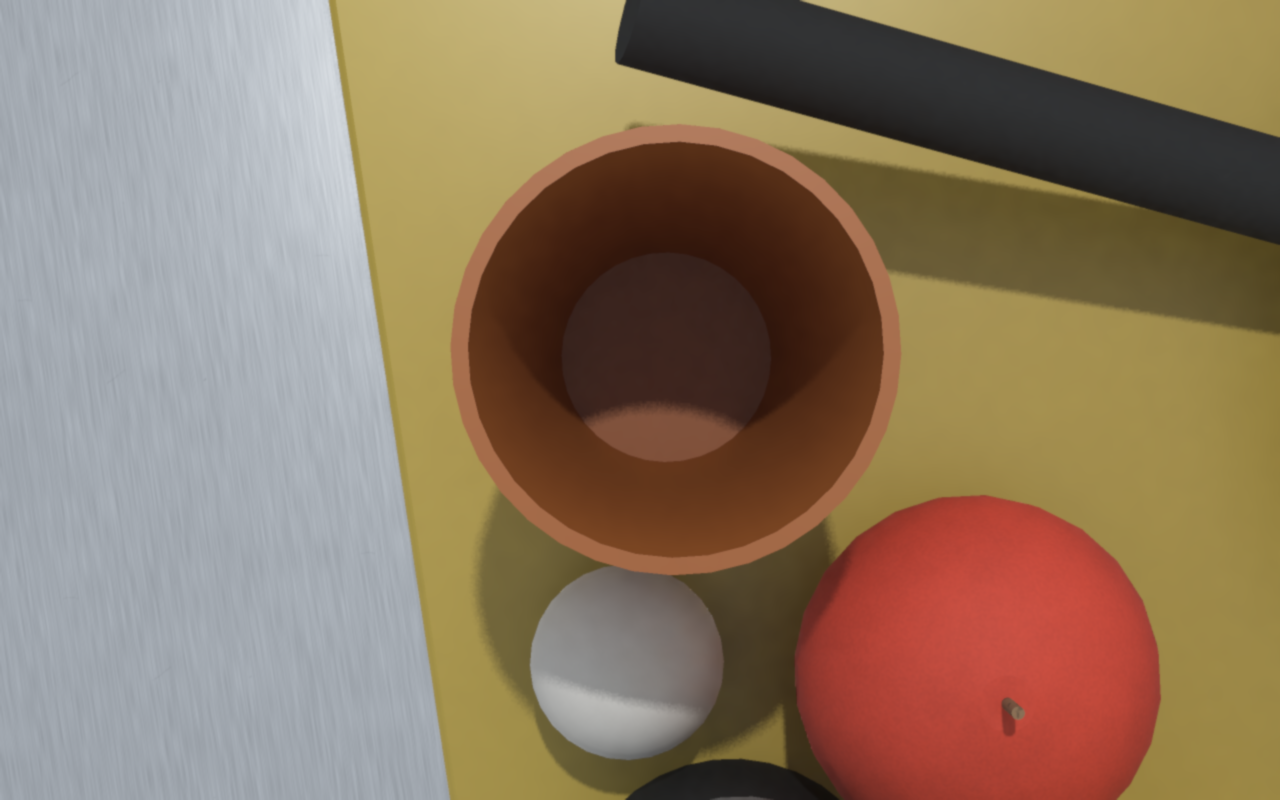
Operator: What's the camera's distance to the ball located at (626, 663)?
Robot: 39.2 cm or so.
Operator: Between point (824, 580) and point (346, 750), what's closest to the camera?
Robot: Point (824, 580) is closer to the camera.
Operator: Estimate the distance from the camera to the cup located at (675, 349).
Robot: Close to 43.0 cm.
